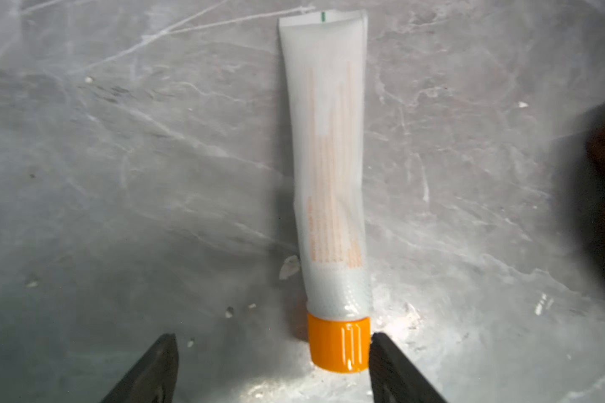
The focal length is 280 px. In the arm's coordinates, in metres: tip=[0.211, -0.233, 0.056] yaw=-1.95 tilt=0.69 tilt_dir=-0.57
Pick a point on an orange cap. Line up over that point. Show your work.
Orange cap: at (338, 340)
Going straight down, the gripper lands at: (266, 315)
Gap right in the picture ~ 0.028 m
Gap up in the picture ~ -0.006 m
Picture right, in the arm's axes = (cos(yaw), sin(yaw)) = (cos(-1.95), sin(-1.95)) = (-0.370, -0.929)
Picture up, in the arm's axes = (-sin(yaw), cos(yaw)) = (0.929, -0.370)
Move = gap right * picture right + gap up * picture up = 0.028 * (-0.370, -0.929) + (-0.006) * (0.929, -0.370) = (-0.016, -0.024) m
New position = tip + move = (0.211, -0.233) + (-0.016, -0.024) = (0.195, -0.257) m
Distance to move = sqrt((-0.016)**2 + (-0.024)**2) = 0.029 m
Already lined up (within 0.02 m)? 0.029 >= 0.02, so no
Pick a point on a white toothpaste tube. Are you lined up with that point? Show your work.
White toothpaste tube: at (318, 73)
Going straight down, the gripper lands at: (266, 315)
Gap right in the picture ~ 0.026 m
Gap up in the picture ~ 0.116 m
Picture right, in the arm's axes = (cos(yaw), sin(yaw)) = (cos(-1.95), sin(-1.95)) = (-0.370, -0.929)
Picture up, in the arm's axes = (-sin(yaw), cos(yaw)) = (0.929, -0.370)
Move = gap right * picture right + gap up * picture up = 0.026 * (-0.370, -0.929) + 0.116 * (0.929, -0.370) = (0.098, -0.067) m
New position = tip + move = (0.211, -0.233) + (0.098, -0.067) = (0.309, -0.300) m
Distance to move = sqrt(0.098**2 + (-0.067)**2) = 0.119 m
Lined up (within 0.02 m)? 0.119 >= 0.02, so no
